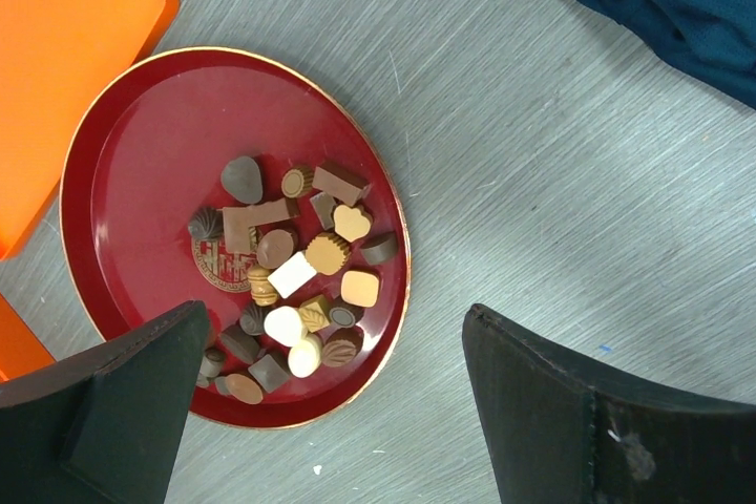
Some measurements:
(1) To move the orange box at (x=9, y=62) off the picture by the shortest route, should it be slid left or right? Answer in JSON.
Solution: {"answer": "left"}
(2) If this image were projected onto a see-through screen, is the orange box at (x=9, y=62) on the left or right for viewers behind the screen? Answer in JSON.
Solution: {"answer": "right"}
